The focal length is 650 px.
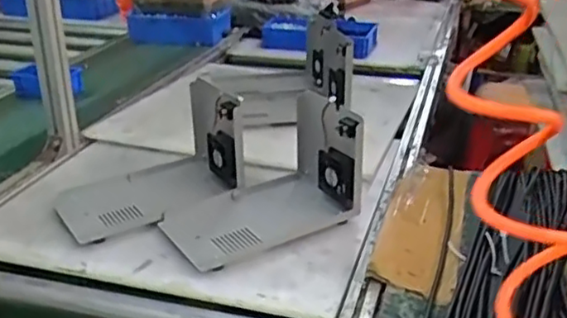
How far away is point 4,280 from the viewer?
36.38 inches

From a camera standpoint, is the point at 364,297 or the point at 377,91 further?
the point at 377,91

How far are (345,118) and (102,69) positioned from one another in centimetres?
81.6

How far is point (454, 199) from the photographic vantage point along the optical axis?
3.636ft

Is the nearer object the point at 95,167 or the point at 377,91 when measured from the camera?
the point at 95,167

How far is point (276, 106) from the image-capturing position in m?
1.403

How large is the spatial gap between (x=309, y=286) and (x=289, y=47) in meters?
1.105

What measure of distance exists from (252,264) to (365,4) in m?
1.617

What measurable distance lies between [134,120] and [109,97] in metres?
0.189

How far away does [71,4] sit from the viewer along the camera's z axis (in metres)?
2.204

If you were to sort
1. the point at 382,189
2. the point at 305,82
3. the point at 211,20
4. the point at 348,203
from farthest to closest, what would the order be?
the point at 211,20 > the point at 305,82 > the point at 382,189 > the point at 348,203

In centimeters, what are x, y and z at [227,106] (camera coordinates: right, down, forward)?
(-8.8, -8.2, 101.7)

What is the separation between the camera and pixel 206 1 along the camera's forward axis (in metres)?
1.898

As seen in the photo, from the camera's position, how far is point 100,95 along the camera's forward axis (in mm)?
1500

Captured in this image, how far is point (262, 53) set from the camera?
193.4 centimetres

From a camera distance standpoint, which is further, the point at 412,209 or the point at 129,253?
the point at 412,209

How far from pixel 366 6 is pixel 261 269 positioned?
5.242ft

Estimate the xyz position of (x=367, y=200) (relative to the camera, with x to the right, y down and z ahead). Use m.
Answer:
(0.142, 0.070, 1.094)

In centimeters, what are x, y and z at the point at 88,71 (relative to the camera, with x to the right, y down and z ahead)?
(-46.7, -21.1, 156.3)

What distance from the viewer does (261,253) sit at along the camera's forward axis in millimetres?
928

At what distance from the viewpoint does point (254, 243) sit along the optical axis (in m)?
0.941

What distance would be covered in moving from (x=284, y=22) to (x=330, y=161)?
3.454ft

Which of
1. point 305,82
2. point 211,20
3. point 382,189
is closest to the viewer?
point 382,189
